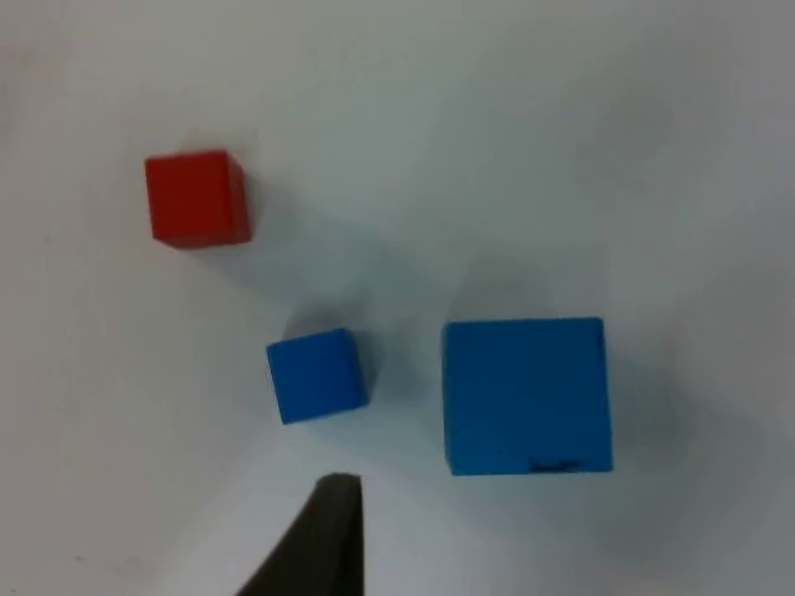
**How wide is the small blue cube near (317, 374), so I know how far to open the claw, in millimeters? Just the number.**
31

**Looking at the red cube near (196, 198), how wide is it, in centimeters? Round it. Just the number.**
4

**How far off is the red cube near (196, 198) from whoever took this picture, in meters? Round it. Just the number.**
0.27

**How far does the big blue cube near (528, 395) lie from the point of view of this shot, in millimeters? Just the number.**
238

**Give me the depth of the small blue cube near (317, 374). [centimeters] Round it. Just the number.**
26

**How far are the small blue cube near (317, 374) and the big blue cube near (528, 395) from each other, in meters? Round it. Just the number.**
0.07

